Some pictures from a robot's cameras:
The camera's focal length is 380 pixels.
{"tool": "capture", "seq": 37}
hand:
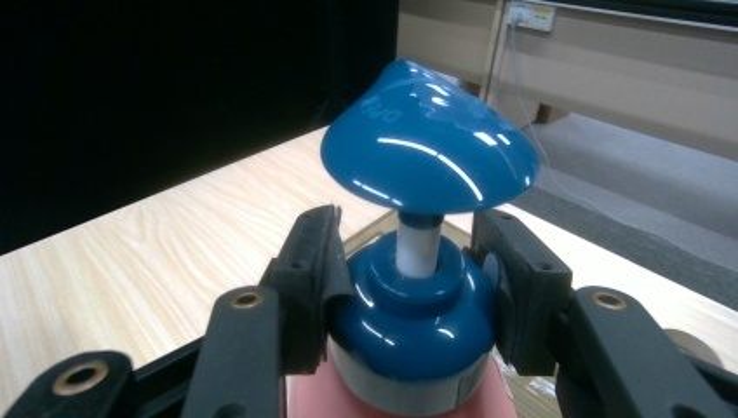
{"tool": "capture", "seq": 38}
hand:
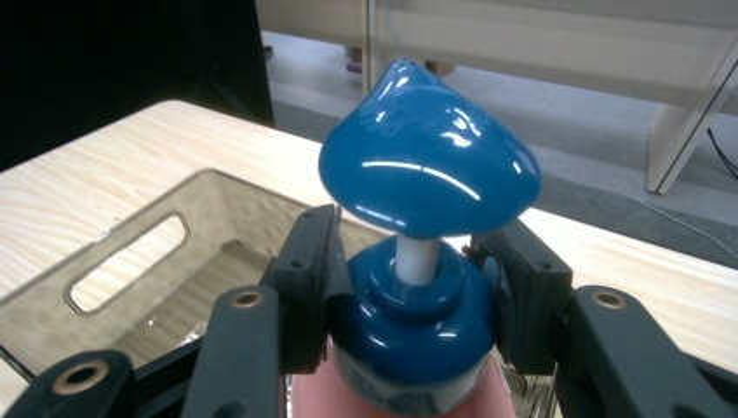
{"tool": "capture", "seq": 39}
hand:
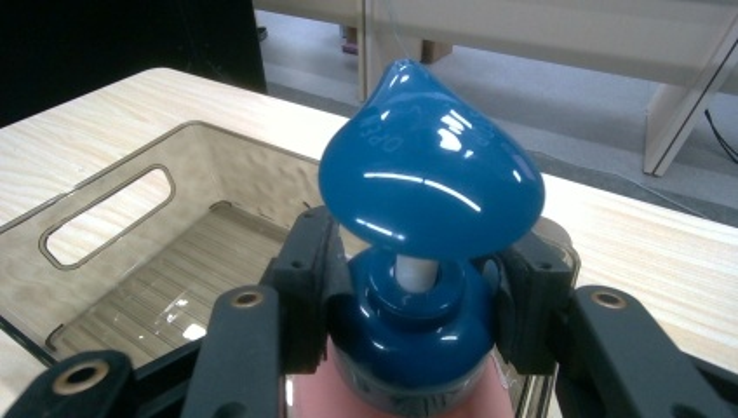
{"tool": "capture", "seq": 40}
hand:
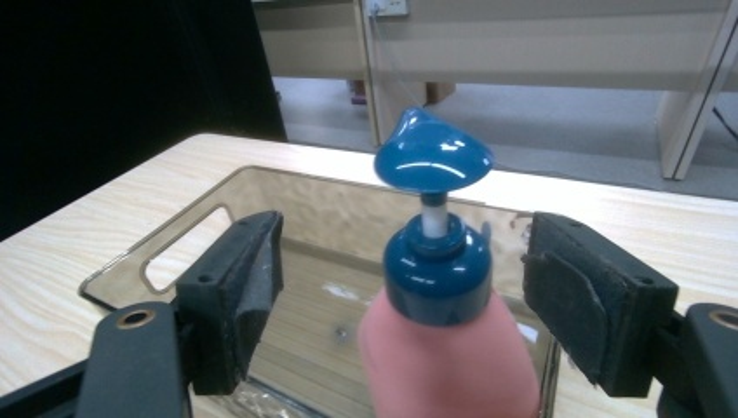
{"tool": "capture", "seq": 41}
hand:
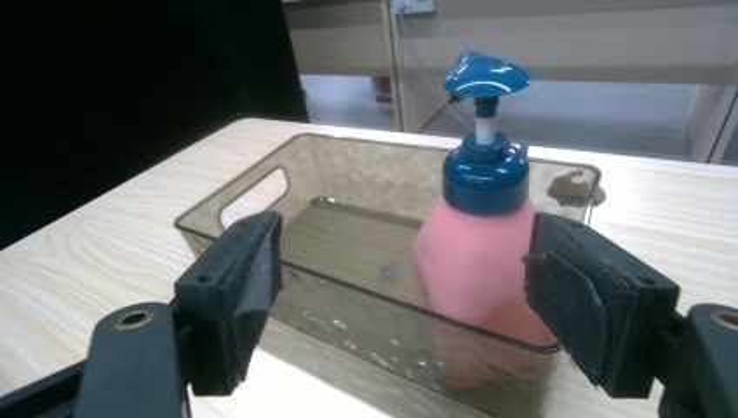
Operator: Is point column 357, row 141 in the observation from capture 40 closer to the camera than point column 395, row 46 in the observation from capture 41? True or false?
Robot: false
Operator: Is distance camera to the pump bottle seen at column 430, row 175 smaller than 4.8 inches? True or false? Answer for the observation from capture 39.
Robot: true
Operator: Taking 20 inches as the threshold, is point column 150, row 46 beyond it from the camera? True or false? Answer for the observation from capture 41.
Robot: true
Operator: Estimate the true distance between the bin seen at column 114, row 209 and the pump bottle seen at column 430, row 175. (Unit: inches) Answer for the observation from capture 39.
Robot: 13.1
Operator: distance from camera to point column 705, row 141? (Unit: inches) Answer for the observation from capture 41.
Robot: 51.0
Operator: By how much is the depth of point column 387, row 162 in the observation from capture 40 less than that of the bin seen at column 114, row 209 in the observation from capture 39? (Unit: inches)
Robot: 8.0
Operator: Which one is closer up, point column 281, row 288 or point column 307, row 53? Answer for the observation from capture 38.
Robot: point column 281, row 288
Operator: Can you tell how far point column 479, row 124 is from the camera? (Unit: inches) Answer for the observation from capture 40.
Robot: 77.5
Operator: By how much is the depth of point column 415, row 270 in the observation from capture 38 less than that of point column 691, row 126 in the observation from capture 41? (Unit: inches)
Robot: 58.9
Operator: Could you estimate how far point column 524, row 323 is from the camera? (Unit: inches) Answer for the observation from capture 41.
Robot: 6.8
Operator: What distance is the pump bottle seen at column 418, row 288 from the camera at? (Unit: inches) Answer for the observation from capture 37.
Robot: 3.0
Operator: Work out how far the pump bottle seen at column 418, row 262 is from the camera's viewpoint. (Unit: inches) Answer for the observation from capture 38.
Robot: 2.9
